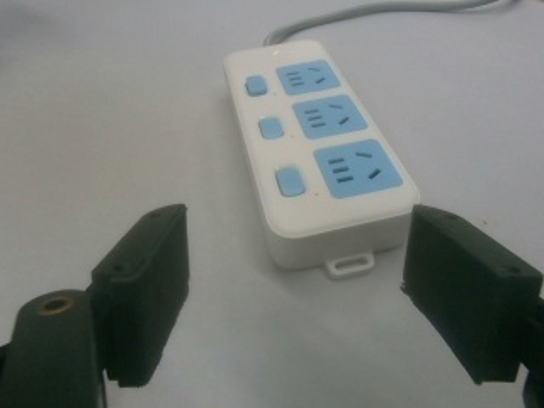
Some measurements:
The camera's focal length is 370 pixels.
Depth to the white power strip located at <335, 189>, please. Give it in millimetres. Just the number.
170
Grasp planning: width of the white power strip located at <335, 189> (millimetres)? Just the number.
69
